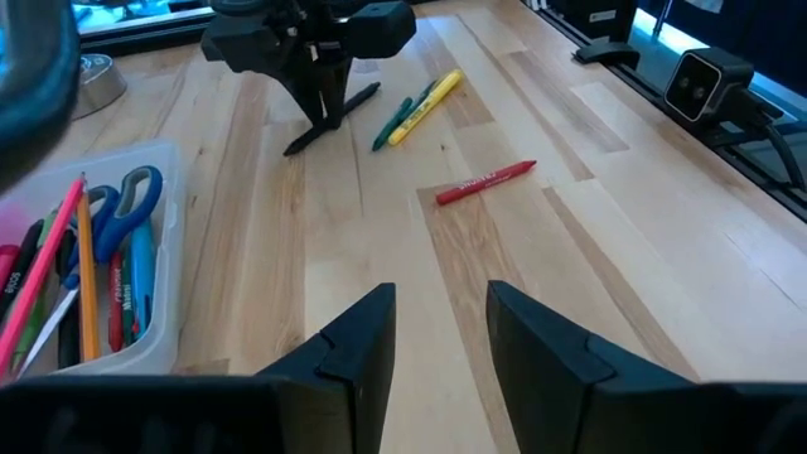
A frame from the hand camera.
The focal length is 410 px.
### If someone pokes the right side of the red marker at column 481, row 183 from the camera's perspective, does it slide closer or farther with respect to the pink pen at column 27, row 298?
closer

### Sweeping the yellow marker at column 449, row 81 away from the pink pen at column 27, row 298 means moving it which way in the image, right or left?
right

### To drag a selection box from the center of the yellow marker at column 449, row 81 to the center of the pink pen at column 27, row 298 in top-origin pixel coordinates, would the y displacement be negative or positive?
positive

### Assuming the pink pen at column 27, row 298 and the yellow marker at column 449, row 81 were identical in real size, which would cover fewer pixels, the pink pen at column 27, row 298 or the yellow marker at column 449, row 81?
the yellow marker

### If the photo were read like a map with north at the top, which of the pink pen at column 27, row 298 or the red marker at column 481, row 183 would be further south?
the pink pen

